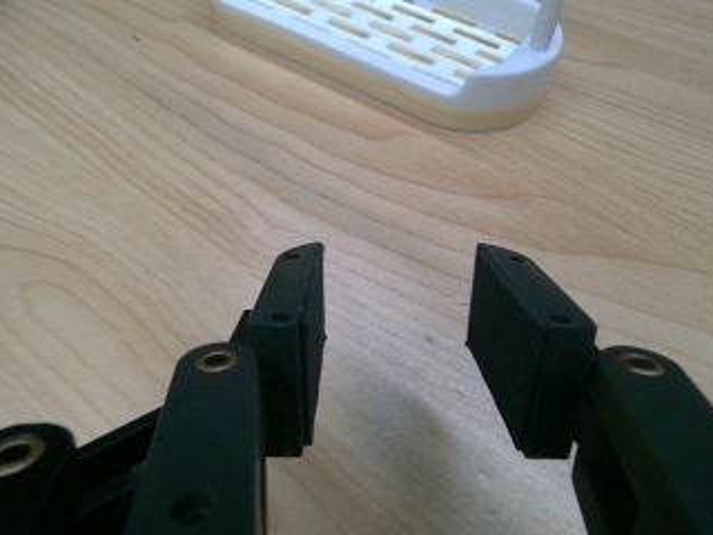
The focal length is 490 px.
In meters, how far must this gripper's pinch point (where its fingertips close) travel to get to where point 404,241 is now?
0.05

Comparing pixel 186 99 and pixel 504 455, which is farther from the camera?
pixel 186 99

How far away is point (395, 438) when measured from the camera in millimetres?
122

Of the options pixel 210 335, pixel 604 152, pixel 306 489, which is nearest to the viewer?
pixel 306 489

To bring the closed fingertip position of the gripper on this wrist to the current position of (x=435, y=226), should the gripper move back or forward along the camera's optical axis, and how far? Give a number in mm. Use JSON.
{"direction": "forward", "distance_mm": 49}

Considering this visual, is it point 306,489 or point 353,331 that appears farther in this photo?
point 353,331

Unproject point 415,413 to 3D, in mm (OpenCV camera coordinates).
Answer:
(15, 38, 126)

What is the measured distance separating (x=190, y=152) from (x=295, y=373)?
132 mm

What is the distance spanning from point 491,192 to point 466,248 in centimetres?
2.7

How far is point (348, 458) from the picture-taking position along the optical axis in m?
0.12

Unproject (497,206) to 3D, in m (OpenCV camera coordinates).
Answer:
(0.049, -0.021, 0.166)

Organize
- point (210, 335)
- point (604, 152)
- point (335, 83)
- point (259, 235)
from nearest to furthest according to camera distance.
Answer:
point (210, 335) → point (259, 235) → point (604, 152) → point (335, 83)

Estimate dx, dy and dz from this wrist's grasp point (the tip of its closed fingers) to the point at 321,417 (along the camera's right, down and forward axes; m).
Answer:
(-0.018, 0.032, 0.013)

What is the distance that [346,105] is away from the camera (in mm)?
196

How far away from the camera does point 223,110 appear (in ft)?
0.64

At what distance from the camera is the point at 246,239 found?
0.16 meters

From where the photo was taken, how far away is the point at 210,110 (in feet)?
0.64

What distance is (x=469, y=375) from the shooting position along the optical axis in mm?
132

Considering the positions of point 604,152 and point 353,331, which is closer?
point 353,331

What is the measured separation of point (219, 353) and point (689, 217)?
0.548ft

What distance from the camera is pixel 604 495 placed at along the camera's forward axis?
6.5cm

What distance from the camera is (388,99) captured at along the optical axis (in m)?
0.19

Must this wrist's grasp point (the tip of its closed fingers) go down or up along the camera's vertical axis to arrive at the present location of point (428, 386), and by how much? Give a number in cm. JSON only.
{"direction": "down", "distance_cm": 2.6}

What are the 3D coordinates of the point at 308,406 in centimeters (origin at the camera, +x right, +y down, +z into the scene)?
(-0.8, 2.2, 7.8)

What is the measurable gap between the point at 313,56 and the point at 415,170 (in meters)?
0.07

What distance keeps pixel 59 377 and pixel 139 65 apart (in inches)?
5.63

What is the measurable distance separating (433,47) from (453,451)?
0.16 meters
